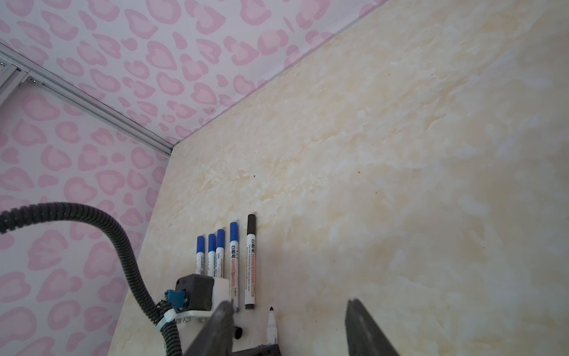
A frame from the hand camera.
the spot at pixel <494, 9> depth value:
29.8 centimeters
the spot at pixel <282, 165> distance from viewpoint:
43.4 centimeters
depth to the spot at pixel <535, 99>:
23.4 centimeters
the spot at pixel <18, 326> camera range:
52.4 centimeters
